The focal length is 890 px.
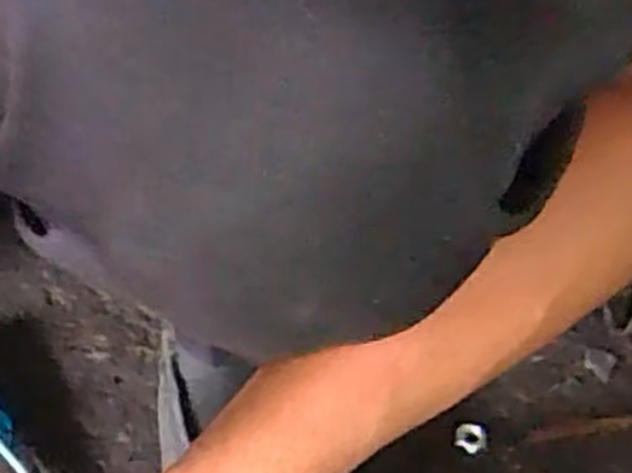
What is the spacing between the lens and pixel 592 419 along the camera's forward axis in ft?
1.860

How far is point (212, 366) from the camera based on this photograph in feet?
1.599

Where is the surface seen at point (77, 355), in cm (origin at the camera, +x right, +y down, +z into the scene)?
(-15.8, 7.8, 58.1)

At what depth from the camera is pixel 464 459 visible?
524mm

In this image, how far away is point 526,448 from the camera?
1.780ft

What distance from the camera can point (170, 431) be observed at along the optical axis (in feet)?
1.614

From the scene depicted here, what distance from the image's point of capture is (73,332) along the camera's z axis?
59.4 centimetres

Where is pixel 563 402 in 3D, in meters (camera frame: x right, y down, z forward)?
(0.156, 0.105, 0.581)

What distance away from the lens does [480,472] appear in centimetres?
52.1

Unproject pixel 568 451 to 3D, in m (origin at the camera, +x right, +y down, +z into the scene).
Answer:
(0.149, 0.127, 0.545)

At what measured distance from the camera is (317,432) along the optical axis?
337mm

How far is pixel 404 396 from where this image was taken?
342 mm
